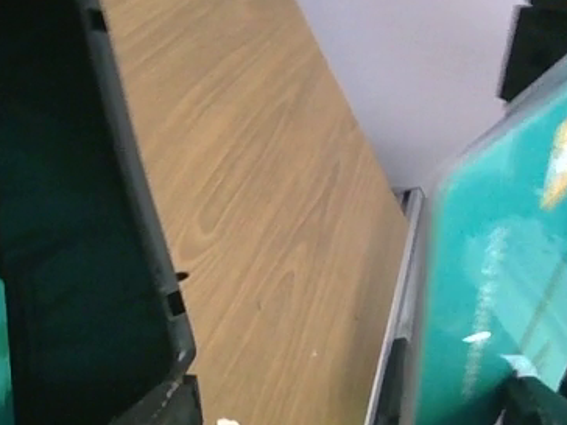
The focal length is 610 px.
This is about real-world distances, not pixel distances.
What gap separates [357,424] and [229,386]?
0.469ft

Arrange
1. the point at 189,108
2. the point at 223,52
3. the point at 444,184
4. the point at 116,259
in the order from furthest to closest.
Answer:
the point at 223,52 > the point at 189,108 > the point at 116,259 > the point at 444,184

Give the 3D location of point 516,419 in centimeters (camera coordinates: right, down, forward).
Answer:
(3.3, 3.0, 8.5)

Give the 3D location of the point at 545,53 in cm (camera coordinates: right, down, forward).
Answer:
(6.8, -4.2, 15.3)

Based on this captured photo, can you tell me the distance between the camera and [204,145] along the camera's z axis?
0.357 meters

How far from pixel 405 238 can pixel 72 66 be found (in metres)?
0.458

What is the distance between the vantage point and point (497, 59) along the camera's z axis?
54.7 cm

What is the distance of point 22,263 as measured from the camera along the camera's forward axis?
0.692 feet

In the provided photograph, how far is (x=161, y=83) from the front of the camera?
1.103 feet

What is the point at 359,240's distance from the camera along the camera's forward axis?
0.505 m

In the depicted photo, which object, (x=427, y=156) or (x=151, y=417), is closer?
(x=151, y=417)

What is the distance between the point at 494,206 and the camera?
65mm

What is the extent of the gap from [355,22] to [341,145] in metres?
0.128

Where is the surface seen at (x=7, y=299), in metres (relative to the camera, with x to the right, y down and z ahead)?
(-0.090, 0.029, 0.210)

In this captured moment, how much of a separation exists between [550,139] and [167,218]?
0.860ft

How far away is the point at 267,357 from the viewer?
1.167 ft

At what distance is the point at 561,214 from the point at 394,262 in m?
0.493

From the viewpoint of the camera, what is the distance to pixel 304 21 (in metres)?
0.524

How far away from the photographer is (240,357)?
1.099ft

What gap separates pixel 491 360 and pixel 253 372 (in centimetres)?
27.4

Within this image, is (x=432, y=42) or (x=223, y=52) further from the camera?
(x=432, y=42)

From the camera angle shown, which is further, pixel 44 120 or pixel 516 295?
pixel 44 120

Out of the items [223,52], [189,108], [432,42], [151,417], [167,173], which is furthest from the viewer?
[432,42]
